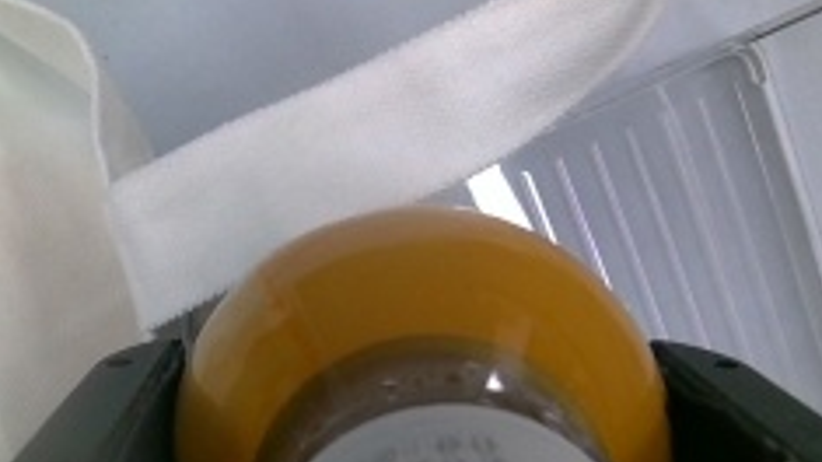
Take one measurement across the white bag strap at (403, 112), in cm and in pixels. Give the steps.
True span ≈ 2.3 cm
Endpoints: (377, 58), (439, 187)
Span in pixels = √((439 - 377)² + (187 - 58)²) = 143 px
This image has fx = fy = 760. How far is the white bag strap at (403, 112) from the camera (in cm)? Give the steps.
Distance from the camera = focal length × true span / span in pixels = 760 × 2.3 / 143 = 12.2 cm
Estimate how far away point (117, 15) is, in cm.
20.4
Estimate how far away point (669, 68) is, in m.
0.20
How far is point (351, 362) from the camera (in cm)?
7.7
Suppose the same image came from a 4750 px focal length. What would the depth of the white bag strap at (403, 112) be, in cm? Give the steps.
Distance from the camera = focal length × true span / span in pixels = 4750 × 2.3 / 143 = 76.4 cm
